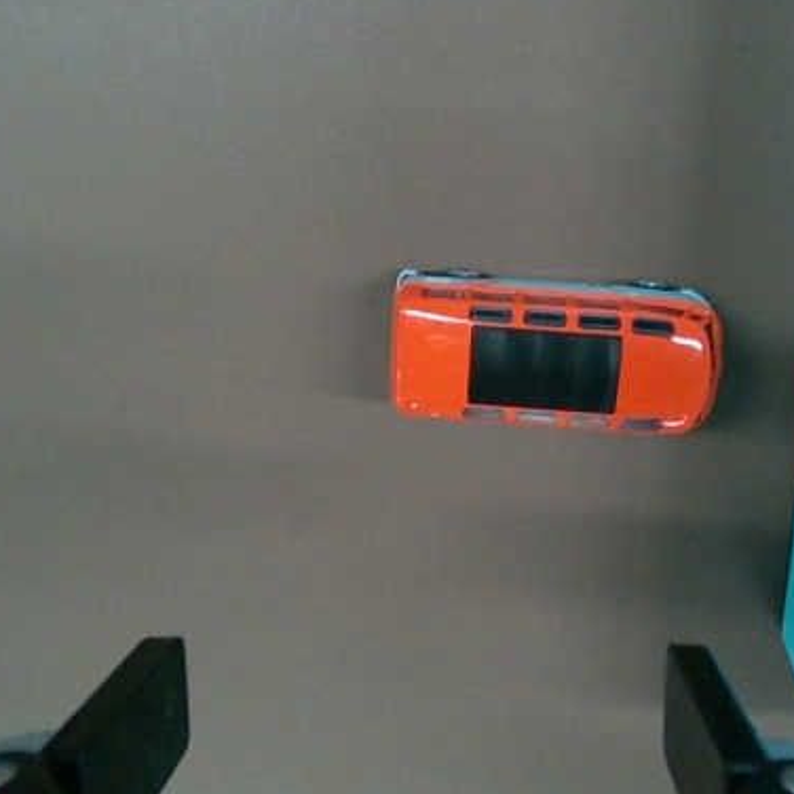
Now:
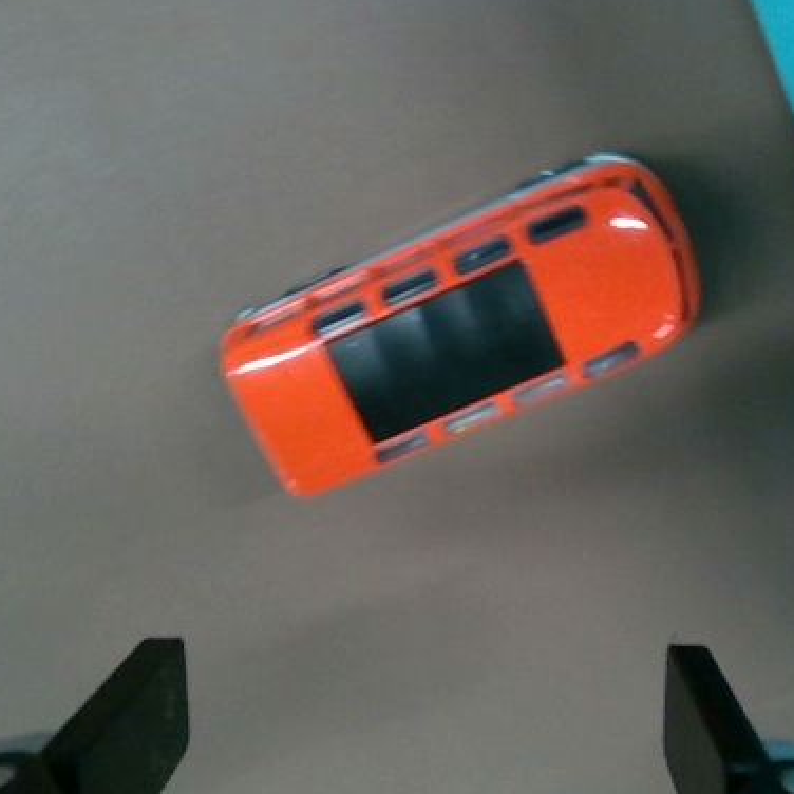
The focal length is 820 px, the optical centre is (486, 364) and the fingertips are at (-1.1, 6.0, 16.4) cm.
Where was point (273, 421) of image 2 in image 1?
[411, 356]
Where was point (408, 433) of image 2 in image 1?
[493, 407]
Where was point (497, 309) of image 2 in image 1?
[590, 360]
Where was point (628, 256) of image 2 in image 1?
[684, 367]
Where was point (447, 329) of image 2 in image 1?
[554, 356]
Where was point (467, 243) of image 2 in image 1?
[592, 310]
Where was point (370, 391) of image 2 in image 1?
[486, 370]
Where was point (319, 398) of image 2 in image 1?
[451, 357]
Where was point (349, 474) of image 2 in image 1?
[440, 413]
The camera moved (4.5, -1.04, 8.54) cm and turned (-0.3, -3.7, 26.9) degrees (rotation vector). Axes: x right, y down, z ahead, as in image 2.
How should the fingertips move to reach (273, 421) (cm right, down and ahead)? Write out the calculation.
Match in image 1: (411, 356)
Lens distortion: small
Without the rotation = (411, 356) rotated by (0.3, 3.7, -26.9) degrees = (466, 374)
Parallax in x = 466 - 273 = 193 px
Pixels from centre = 466 - 486 = -20 px
Depth = (focal length * move right - pixels from centre * move ahead) / parallax = (820 * 4.5 - (-20) * 8.54) / 193 = (3690 - (-170.8)) / 193 = 3860.8 / 193 = 20.0 cm
Right of the camera = (x - centre x) * depth / focal length = (273 - 486) * 20.0 / 820 = -5.2 cm
Down from the camera = (y - centre y) * depth / focal length = (421 - 364) * 20.0 / 820 = 1.4 cm
From the fingertips = (right, down, depth) - fingertips = (-5.2, 1.4, 20.0) - (-1.1, 6.0, 16.4) = (-4.1, -4.6, 3.6) cm
Between the fingers? no
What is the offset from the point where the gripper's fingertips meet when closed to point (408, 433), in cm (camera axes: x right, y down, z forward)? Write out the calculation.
Match in image 1: (493, 407)
Lens distortion: small
Without the rotation = (493, 407) rotated by (0.3, 3.7, -26.9) degrees = (562, 383)
Parallax in x = 562 - 408 = 154 px
Pixels from centre = 562 - 486 = 76 px
Depth = (focal length * move right - pixels from centre * move ahead) / parallax = (820 * 4.5 - 76 * 8.54) / 154 = (3690 - 649.04) / 154 = 3040.96 / 154 = 19.7 cm
Right of the camera = (x - centre x) * depth / focal length = (408 - 486) * 19.7 / 820 = -1.9 cm
Down from the camera = (y - centre y) * depth / focal length = (433 - 364) * 19.7 / 820 = 1.7 cm
From the fingertips = (right, down, depth) - fingertips = (-1.9, 1.7, 19.7) - (-1.1, 6.0, 16.4) = (-0.8, -4.3, 3.3) cm
Between the fingers? no
